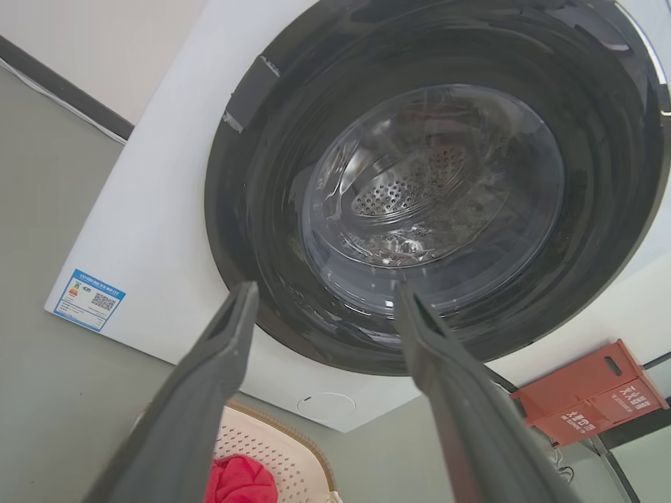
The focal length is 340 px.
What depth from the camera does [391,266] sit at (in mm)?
480

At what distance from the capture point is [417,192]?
1.368 feet

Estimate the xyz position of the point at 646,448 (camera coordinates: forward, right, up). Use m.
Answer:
(1.603, 1.485, -0.946)

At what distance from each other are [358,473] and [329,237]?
1.787ft

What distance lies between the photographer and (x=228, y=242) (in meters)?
0.38

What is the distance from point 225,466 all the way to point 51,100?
36.31 inches

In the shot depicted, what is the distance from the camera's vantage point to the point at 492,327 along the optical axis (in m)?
0.47

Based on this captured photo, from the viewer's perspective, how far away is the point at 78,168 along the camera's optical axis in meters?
0.72

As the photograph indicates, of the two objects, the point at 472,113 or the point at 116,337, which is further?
the point at 116,337

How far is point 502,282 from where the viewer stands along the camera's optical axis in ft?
1.49

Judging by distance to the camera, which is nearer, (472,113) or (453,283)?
(472,113)

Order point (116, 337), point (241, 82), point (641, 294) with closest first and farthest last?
1. point (241, 82)
2. point (116, 337)
3. point (641, 294)

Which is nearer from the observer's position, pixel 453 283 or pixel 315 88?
pixel 315 88

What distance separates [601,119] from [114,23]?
3.223ft

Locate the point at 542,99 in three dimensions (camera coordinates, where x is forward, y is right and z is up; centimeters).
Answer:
(31.3, 19.2, 14.2)

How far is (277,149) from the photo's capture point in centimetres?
31.9

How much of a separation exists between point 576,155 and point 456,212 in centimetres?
14.0

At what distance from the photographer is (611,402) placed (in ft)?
3.84

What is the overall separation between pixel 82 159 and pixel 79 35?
32.2 cm

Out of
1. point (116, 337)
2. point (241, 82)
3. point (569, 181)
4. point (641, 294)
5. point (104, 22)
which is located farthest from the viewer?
point (641, 294)

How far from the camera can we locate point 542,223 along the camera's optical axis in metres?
0.41

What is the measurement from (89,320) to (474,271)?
1.832 feet

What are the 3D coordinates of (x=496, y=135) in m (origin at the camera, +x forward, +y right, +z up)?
(0.357, 0.169, 0.122)
